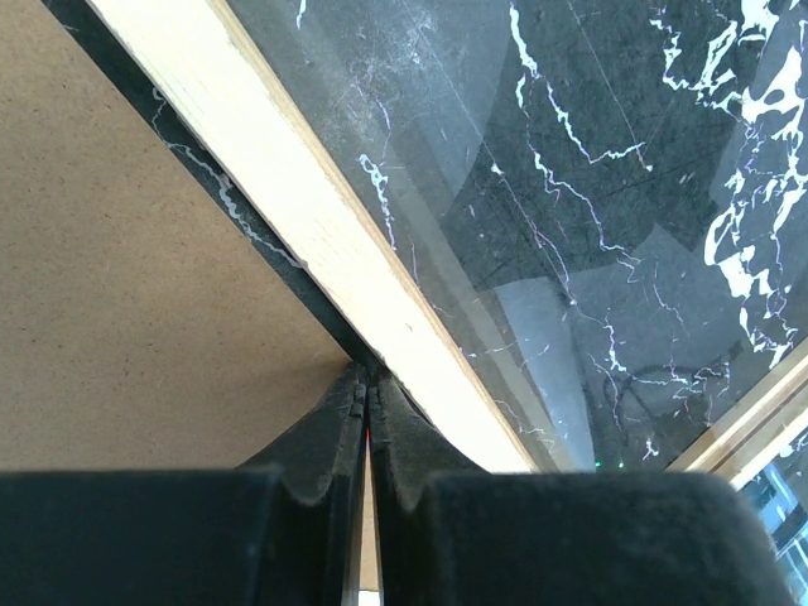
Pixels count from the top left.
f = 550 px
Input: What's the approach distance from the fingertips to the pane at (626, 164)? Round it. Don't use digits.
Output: six centimetres
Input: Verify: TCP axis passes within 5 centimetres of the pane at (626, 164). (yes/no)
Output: no
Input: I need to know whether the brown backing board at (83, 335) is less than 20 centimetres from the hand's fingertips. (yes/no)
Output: yes
